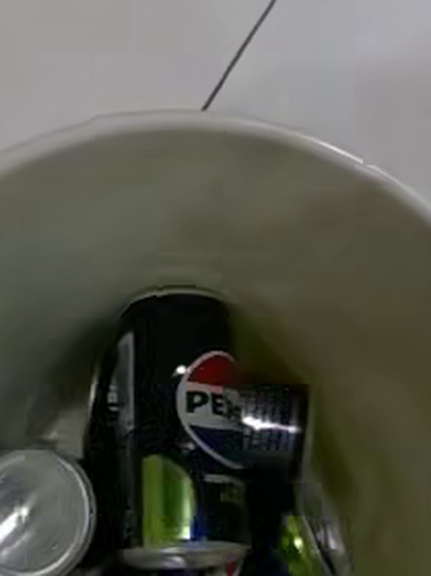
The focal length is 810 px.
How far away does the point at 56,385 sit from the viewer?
0.36 metres

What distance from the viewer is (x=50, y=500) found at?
30.9 centimetres

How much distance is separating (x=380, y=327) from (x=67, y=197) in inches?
4.42

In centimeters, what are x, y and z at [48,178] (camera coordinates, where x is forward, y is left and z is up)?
(23.9, 5.0, 3.3)

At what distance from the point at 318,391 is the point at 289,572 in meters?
0.07

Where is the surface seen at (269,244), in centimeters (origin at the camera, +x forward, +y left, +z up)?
(28.0, -1.8, 1.5)

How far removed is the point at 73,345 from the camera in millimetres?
349

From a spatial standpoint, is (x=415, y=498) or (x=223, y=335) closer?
(x=415, y=498)

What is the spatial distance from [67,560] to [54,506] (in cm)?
1.9

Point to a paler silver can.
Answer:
(29,510)

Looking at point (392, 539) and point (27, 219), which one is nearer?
point (27, 219)

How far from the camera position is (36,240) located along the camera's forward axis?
0.864 ft

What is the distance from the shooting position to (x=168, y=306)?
32.1 centimetres

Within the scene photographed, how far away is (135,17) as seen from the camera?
497 millimetres

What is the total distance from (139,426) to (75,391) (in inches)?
2.92

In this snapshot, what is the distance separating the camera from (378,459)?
0.31m

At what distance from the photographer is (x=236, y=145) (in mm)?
236
